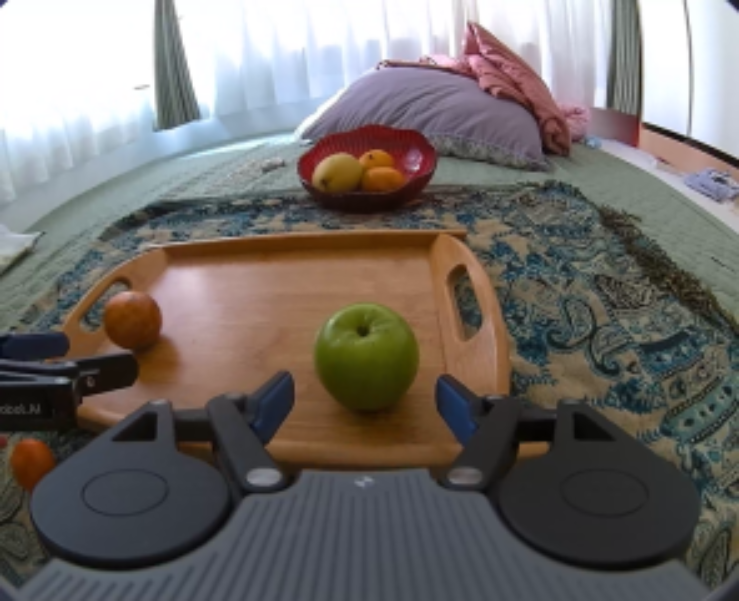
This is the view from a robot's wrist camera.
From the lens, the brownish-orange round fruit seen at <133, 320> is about 22 centimeters away.
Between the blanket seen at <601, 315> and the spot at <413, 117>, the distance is 72 centimeters.
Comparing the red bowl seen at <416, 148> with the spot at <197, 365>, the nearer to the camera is the spot at <197, 365>.
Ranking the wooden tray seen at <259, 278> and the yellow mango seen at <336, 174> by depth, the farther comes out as the yellow mango.
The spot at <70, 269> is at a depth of 40 centimeters.
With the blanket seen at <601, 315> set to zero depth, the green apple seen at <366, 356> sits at -7 centimeters.
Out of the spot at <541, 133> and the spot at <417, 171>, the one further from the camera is the spot at <541, 133>.
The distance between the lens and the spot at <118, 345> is 22 centimeters.
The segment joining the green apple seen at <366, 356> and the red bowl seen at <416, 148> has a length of 45 centimeters.
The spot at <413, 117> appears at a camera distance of 79 centimeters.
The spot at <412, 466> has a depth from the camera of 14 centimeters.
